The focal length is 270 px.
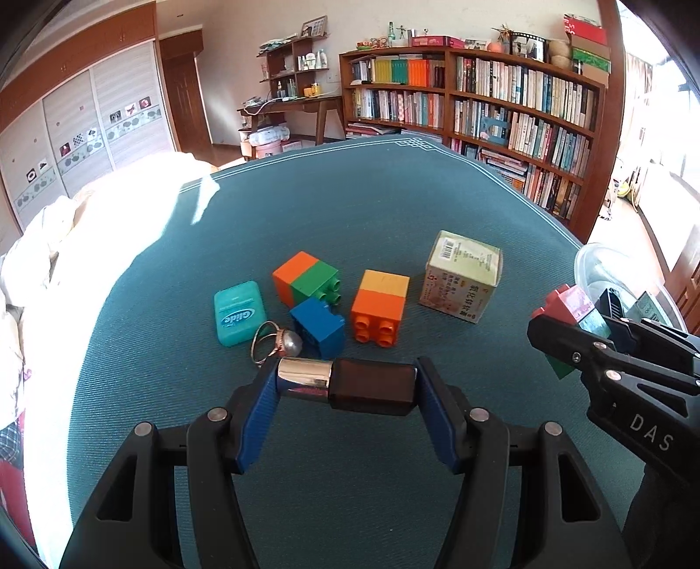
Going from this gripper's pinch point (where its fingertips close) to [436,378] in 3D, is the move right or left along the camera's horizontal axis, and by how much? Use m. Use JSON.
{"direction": "right", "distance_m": 0.035}

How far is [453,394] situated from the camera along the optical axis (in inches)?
3.30

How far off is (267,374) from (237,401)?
0.064ft

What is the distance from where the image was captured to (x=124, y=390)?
151mm

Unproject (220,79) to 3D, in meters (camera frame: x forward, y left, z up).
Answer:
(2.685, 1.823, 3.118)

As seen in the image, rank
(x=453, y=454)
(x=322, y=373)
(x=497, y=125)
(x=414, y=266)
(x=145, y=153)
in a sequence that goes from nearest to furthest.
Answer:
(x=453, y=454)
(x=322, y=373)
(x=414, y=266)
(x=497, y=125)
(x=145, y=153)

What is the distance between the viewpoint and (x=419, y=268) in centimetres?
22.5

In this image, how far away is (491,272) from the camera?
6.35 inches

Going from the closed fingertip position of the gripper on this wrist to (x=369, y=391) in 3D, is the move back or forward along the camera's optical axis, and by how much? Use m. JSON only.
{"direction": "back", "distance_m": 0.033}

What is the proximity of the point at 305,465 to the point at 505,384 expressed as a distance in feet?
0.446

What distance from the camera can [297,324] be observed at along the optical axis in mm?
167

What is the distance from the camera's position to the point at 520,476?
4.19 inches

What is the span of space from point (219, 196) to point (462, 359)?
0.379 m

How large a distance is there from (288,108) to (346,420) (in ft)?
6.473

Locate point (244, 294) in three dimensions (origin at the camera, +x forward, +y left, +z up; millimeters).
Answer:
(195, 77, -1)

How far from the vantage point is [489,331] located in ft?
0.587

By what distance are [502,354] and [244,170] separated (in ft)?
1.531

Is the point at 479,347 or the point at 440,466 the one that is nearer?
the point at 440,466

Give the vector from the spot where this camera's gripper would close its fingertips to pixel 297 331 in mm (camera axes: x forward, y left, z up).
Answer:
(45, 31, 10)

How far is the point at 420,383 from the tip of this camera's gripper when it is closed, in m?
0.043

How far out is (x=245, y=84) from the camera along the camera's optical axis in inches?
94.14

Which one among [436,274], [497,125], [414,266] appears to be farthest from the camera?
[497,125]

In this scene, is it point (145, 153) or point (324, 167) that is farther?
point (145, 153)

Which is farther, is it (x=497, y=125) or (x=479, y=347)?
(x=497, y=125)

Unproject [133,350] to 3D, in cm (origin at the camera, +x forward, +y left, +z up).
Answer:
(17.7, 18.4, -5.0)

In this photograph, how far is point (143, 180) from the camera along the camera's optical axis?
0.640m

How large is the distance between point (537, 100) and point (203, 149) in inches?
182.38
